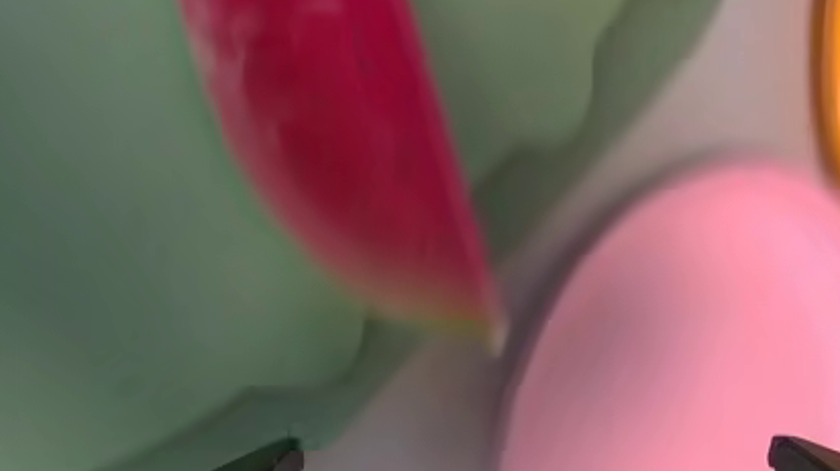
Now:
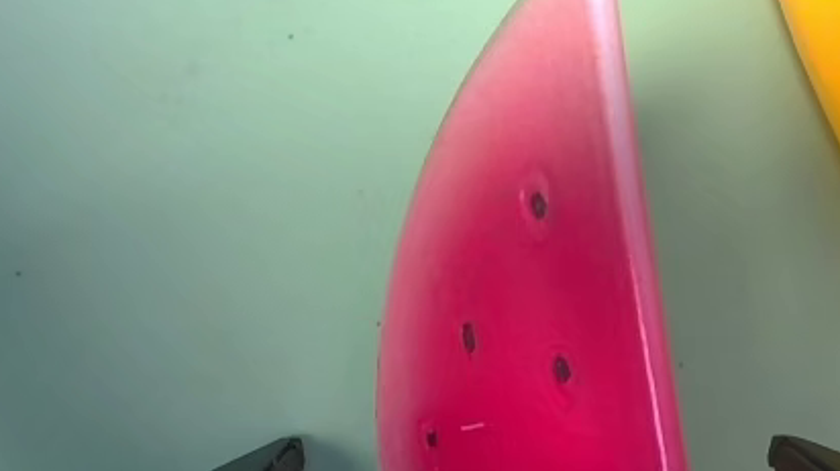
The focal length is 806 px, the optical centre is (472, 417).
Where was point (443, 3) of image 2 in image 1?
out of view
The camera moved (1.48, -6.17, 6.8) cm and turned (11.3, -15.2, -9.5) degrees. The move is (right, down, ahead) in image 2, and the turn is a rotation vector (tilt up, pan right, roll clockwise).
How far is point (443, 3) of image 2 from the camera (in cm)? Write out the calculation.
Match in image 1: out of view, so can't triangulate
Depth ≈ 13.5 cm
